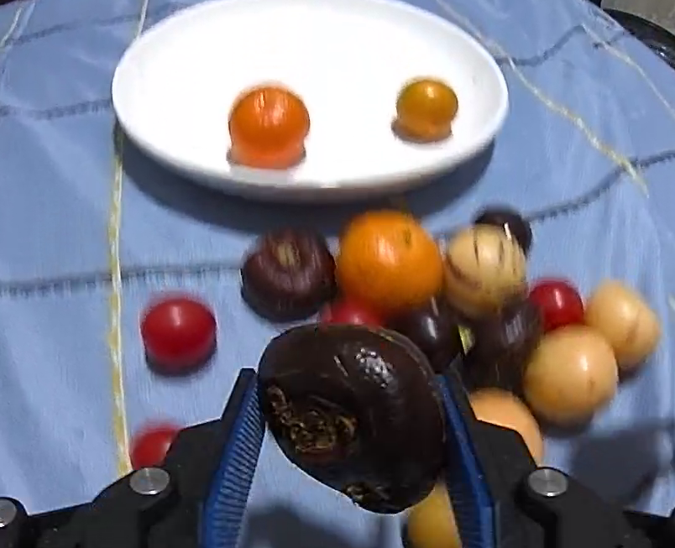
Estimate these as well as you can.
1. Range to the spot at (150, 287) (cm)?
23.6
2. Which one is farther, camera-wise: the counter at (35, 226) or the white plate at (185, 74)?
white plate
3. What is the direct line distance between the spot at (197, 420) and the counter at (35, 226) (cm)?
15.3
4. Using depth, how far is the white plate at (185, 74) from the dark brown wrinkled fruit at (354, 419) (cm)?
31.6
